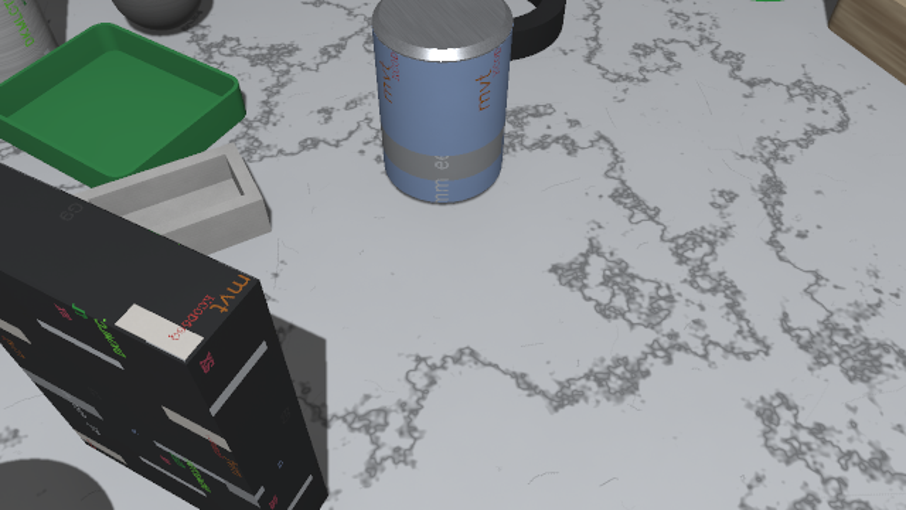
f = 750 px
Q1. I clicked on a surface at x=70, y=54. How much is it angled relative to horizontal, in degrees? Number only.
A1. 89

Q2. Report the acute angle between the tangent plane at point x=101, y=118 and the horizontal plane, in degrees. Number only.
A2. 0

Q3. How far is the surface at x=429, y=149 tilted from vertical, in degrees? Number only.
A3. 0

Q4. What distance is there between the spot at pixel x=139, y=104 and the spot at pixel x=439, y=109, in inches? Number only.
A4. 9.3

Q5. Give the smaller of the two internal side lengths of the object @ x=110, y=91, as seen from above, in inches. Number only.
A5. 4.0

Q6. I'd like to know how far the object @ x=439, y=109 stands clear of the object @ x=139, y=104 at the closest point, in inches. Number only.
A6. 4.1

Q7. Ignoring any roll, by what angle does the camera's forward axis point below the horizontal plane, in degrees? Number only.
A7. 51

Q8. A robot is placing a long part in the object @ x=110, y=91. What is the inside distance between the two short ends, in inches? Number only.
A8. 5.0

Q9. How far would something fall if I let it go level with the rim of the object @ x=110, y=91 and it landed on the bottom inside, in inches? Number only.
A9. 0.8

